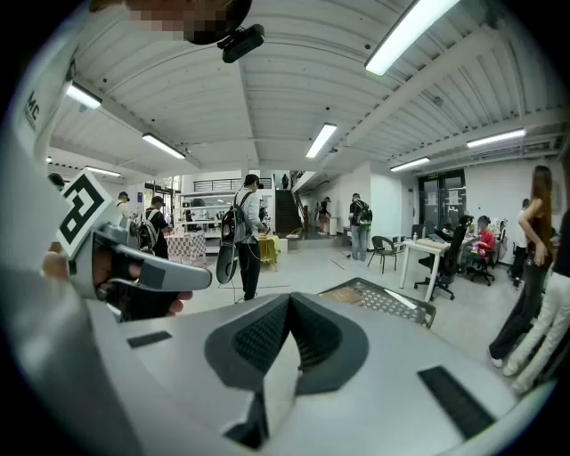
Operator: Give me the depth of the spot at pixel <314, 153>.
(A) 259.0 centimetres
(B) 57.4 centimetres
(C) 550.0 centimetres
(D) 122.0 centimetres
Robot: (A)
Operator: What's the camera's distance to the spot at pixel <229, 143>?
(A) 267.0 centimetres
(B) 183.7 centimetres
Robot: (A)
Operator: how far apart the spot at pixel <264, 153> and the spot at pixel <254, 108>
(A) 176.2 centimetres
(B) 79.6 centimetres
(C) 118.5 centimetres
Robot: (A)
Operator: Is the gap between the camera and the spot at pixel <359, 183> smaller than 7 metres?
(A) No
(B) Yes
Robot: (B)
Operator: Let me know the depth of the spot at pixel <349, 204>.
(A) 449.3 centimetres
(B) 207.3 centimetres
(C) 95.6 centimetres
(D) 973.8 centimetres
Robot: (A)
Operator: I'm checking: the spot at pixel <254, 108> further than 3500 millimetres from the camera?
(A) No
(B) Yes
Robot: (A)
